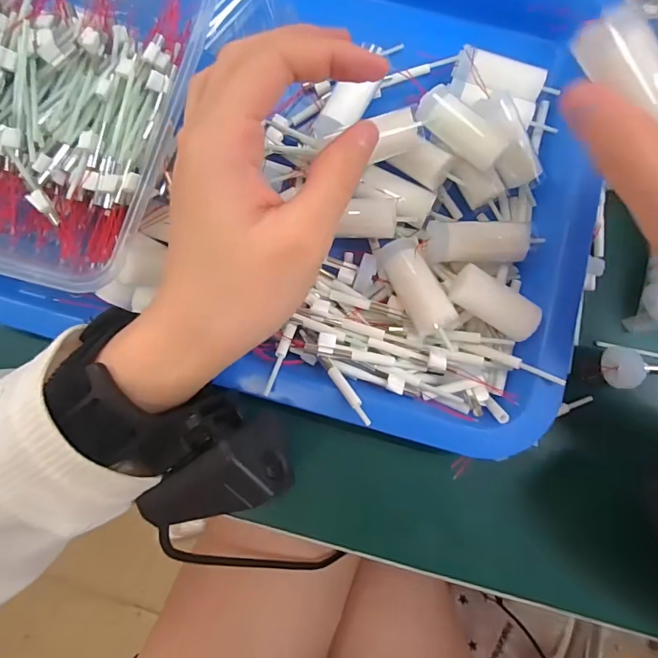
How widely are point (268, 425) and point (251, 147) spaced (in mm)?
112

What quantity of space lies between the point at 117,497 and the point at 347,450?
113 mm

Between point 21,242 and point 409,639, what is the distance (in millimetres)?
435

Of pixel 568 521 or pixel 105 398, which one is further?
pixel 568 521

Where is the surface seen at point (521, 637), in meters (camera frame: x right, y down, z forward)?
(0.289, 0.454, 0.694)

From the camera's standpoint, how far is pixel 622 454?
22.7 centimetres

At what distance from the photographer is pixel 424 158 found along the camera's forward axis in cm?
21.4

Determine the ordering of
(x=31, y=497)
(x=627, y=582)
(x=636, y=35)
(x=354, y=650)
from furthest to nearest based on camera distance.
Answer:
1. (x=354, y=650)
2. (x=627, y=582)
3. (x=31, y=497)
4. (x=636, y=35)

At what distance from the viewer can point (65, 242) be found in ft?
0.664

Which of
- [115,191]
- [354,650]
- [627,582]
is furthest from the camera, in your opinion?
[354,650]

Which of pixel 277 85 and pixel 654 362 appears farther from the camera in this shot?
pixel 654 362

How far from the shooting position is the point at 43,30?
0.637ft

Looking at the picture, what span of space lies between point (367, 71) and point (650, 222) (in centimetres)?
10.9

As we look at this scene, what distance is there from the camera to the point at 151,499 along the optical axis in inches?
7.69

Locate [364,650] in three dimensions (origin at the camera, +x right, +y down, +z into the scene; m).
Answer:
(0.032, 0.274, 0.407)

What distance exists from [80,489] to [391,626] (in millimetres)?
359

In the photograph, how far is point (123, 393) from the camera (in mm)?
156

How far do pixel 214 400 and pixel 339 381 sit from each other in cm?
5.6

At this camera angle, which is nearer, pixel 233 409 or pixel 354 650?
pixel 233 409

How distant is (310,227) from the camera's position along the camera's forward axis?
0.142 m

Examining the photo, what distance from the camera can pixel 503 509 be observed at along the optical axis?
233mm

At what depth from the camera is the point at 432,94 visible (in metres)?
0.201

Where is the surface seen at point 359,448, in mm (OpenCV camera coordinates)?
(17, 63, 244)
